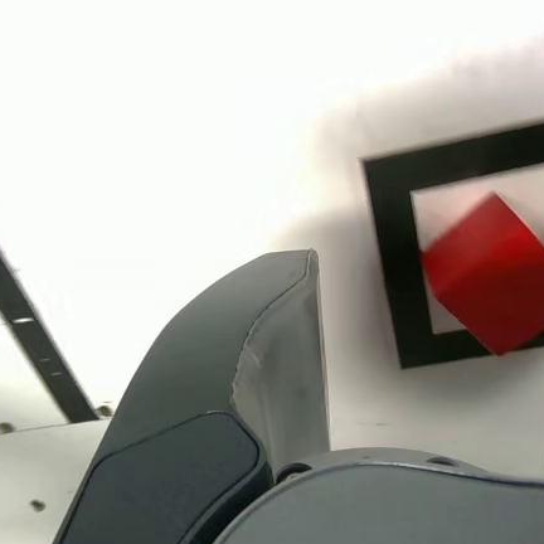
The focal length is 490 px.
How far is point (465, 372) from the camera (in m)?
0.245
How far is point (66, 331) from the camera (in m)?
0.247
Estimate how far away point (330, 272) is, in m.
0.223
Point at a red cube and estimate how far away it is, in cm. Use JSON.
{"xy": [490, 271], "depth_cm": 17.5}
